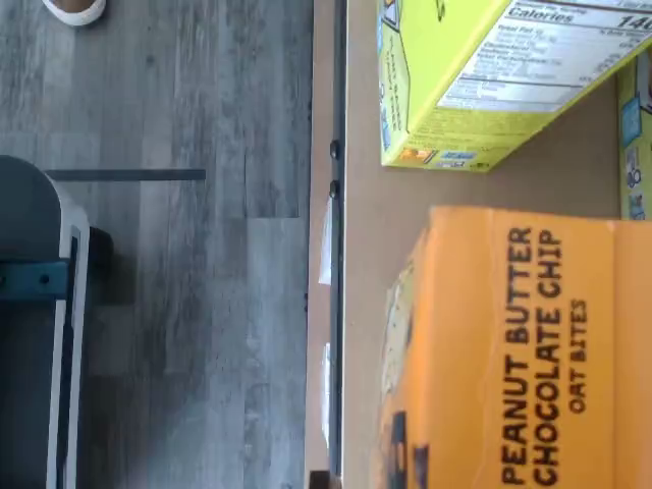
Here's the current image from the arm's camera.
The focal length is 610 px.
**Question:** Estimate the camera's range to the top shelf at x=371, y=254. Round it.
**Answer:** Around 27 cm

**Question:** How far is the point at x=539, y=92 from where the picture was taken? Round it.
**Answer:** Around 19 cm

**Question:** So is the point at x=204, y=130 further from the camera than 40 cm, would you say? True or false?
**Answer:** True

**Question:** Range to the point at x=156, y=232? Round it.
**Answer:** Around 99 cm

**Question:** Which of the point at x=551, y=105 and the point at x=399, y=50 is at the greater distance from the camera?
**Answer:** The point at x=399, y=50

